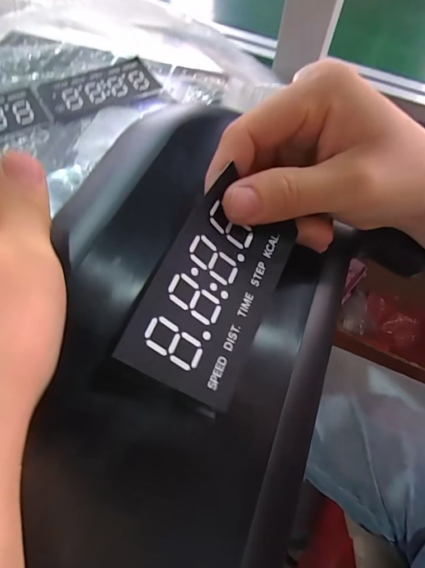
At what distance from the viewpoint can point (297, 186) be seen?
0.146 metres

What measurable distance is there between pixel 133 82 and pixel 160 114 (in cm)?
10.2

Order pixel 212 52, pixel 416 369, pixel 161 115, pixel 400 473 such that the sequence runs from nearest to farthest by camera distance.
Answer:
pixel 161 115 < pixel 212 52 < pixel 400 473 < pixel 416 369

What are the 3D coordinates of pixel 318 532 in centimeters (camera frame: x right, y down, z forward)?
(13.5, 31.6, 44.5)

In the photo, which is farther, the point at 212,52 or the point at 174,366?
the point at 212,52

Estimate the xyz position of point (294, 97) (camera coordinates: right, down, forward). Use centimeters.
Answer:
(3.4, -7.6, 14.3)

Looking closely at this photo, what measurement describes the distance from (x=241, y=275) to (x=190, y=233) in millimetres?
29

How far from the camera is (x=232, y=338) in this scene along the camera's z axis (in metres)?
0.144

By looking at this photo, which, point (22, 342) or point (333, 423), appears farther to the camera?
point (333, 423)

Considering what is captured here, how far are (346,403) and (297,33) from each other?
1.294 ft

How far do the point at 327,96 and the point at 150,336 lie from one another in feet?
0.390

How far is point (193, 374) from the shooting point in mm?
134

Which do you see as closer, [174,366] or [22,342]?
[22,342]

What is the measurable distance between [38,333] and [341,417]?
335 mm

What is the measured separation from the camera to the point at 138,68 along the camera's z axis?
0.984 ft

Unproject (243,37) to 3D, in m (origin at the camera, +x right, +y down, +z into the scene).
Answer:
(0.034, -0.270, 0.385)

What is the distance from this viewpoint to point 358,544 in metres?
0.399

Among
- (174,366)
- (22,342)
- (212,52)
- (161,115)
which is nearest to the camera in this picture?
(22,342)

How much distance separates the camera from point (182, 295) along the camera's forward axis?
5.43 inches

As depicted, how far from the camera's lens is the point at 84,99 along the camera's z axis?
0.278 metres

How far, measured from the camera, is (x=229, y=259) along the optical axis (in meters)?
0.152

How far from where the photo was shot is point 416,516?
0.331 m

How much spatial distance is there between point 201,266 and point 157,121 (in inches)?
4.87
